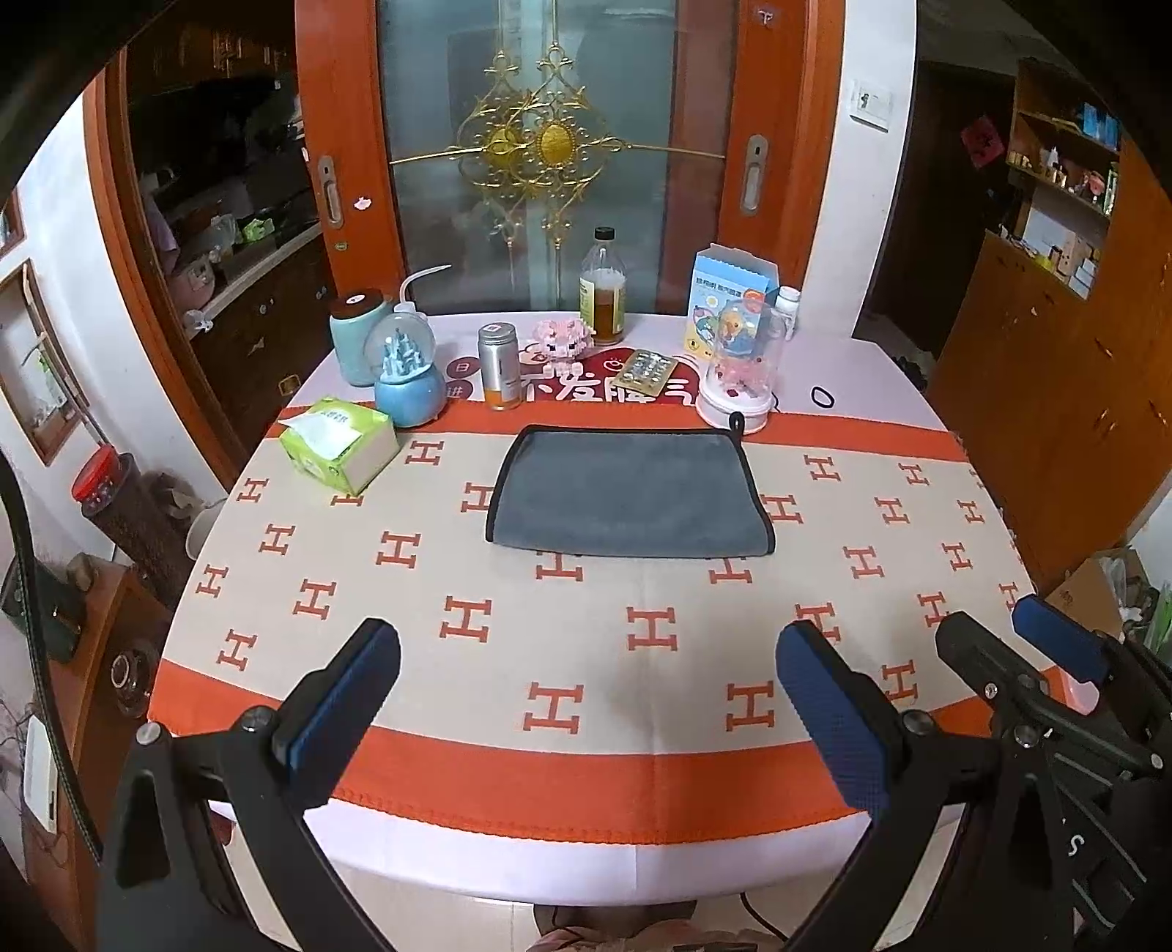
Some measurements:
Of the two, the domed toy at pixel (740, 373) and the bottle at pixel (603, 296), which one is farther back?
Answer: the bottle
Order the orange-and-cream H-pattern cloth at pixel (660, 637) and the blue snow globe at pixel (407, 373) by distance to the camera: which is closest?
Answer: the orange-and-cream H-pattern cloth
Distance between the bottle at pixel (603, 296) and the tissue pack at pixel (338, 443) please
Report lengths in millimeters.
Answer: approx. 443 millimeters
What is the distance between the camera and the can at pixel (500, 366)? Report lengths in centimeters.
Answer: approx. 56.0 centimeters
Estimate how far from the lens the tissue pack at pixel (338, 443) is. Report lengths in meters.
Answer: approx. 0.470 meters
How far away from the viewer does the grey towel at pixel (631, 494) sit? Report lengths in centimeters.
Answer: approx. 49.3 centimeters
